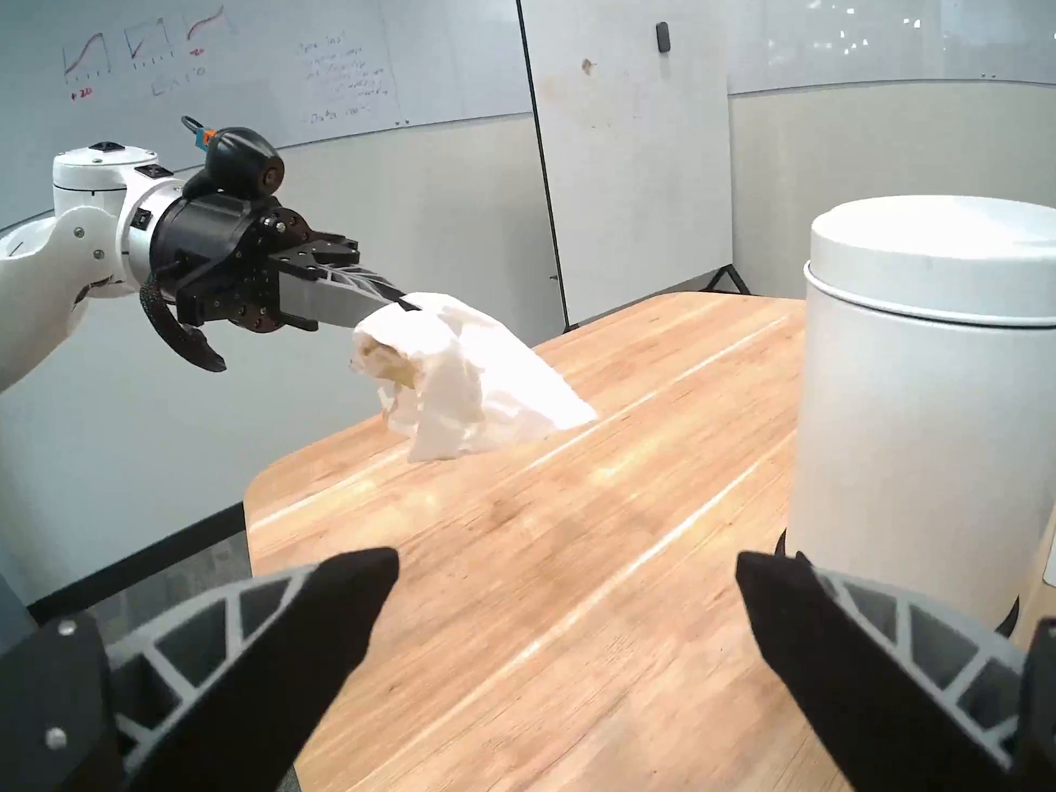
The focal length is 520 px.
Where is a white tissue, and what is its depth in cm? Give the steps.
Pixel: (463, 388)
Edge pixels: (413, 294), (508, 445)
Apparent size = sqrt((508 - 413)^2 + (445 - 294)^2) = 178 px
Physical size ≈ 10.5 cm
Distance from the camera = focal length * physical size / apparent size = 520 * 10.5 / 178 = 30.7 cm
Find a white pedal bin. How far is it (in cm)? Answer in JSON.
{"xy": [958, 314], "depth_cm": 21.5}
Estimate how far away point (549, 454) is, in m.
0.61
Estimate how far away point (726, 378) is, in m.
0.73
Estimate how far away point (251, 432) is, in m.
1.84
